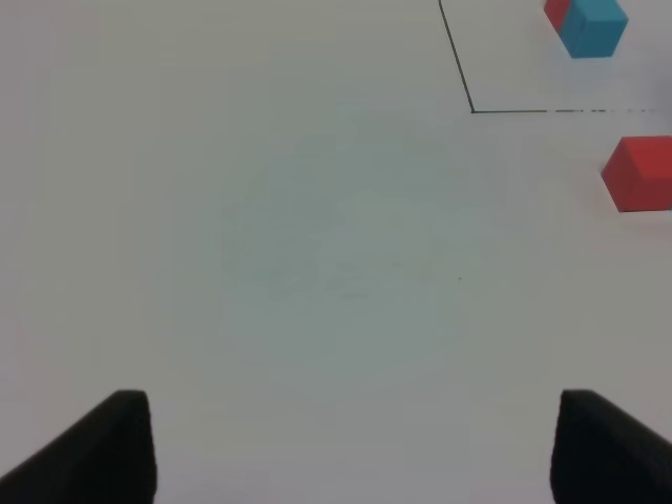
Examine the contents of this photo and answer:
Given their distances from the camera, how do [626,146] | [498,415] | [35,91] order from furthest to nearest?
[35,91]
[626,146]
[498,415]

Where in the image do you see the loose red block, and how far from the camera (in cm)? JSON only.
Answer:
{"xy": [641, 173], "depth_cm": 47.5}

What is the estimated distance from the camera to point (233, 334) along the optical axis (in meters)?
0.405

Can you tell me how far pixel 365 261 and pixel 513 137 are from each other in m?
0.196

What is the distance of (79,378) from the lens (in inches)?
14.99

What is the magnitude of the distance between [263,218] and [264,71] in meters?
0.192

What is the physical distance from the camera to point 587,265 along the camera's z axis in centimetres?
45.6

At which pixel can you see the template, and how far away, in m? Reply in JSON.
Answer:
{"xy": [515, 68], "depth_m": 0.620}

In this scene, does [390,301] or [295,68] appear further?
[295,68]

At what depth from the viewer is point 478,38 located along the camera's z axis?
25.80 inches

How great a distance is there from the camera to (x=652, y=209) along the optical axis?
1.628ft

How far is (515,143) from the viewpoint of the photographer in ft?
1.785

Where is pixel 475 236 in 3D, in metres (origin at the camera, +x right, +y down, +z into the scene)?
(0.103, -0.009, 0.470)

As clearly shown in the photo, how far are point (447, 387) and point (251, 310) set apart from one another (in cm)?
13.4

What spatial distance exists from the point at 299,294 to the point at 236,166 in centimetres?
13.9

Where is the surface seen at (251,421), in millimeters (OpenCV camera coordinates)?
(-48, 99, 366)

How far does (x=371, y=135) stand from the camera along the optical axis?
21.43 inches

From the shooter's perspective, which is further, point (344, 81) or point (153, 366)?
point (344, 81)

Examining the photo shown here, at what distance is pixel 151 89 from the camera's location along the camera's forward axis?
57.6cm
